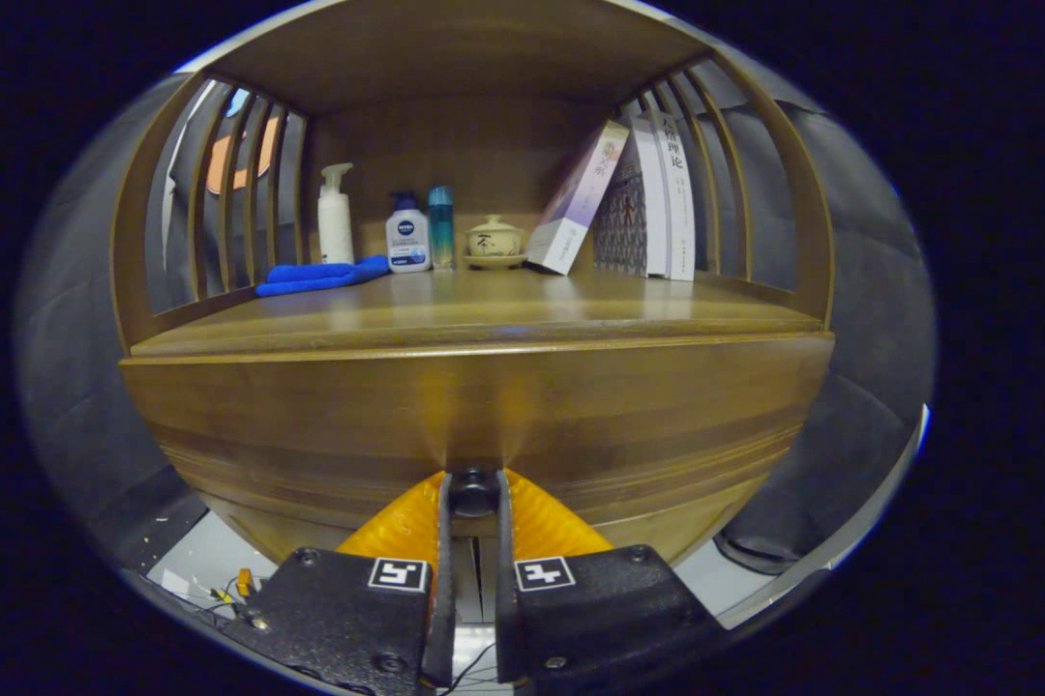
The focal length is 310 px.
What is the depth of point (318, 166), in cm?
38.4
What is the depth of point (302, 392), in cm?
13.1
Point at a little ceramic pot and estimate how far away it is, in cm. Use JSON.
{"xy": [493, 240], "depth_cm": 36.6}
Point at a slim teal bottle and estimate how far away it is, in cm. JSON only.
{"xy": [442, 194], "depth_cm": 38.1}
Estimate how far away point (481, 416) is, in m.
0.136
